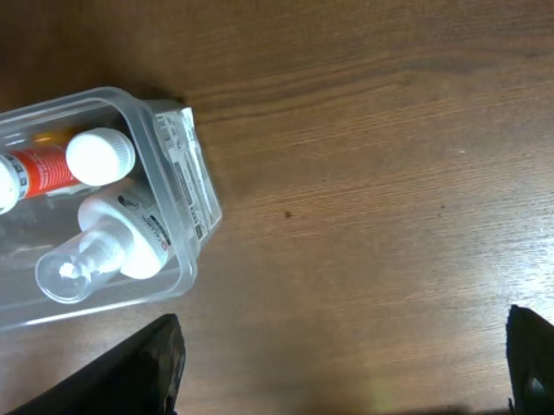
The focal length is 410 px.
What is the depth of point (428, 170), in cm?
32.5
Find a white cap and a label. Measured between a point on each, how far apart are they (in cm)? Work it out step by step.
White cap: pixel (100, 151), depth ~ 21.9 cm
Label: pixel (49, 175), depth ~ 22.4 cm
Offset in the image plane ~ 3.3 cm
Depth offset = 22.4 - 21.9 = 0.5 cm
Distance = sqrt(offset in the image plane**2 + depth offset**2) = sqrt(3.3**2 + 0.5**2) = 3.3 cm
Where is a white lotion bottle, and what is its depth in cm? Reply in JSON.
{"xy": [123, 245], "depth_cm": 24.0}
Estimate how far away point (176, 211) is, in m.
0.246
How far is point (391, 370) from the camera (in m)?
0.375
